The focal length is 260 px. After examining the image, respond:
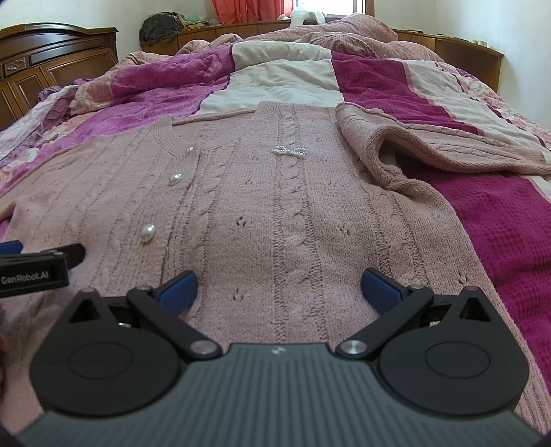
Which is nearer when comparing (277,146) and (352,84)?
(277,146)

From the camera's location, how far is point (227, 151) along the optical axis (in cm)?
25.9

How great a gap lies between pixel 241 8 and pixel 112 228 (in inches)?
101.84

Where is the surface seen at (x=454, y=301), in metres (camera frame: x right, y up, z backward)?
(0.059, -0.030, -0.068)

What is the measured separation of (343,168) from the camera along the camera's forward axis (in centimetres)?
22.3

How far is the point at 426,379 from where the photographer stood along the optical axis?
40 mm

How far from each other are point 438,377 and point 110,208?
23.9cm

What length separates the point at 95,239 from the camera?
159 mm

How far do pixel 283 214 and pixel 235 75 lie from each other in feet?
1.925

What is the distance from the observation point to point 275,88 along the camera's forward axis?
487 mm

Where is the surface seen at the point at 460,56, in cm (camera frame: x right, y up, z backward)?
(148.2, 128.3, -140.2)

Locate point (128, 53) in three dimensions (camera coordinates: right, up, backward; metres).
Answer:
(-1.343, 1.424, -1.657)

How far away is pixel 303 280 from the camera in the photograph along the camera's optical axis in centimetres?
12.9

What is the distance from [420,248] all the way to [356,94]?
453mm

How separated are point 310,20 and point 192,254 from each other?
229.5cm

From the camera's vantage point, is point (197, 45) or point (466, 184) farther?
point (197, 45)

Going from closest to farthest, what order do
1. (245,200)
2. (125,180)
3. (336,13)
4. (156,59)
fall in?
(245,200)
(125,180)
(156,59)
(336,13)

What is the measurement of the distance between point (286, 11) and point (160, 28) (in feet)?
3.901

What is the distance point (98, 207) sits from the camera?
0.192 metres

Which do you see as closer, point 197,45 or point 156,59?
point 156,59

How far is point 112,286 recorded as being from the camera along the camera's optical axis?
0.128 m

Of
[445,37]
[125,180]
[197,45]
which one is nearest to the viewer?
[125,180]

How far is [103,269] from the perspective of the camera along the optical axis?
0.138 metres
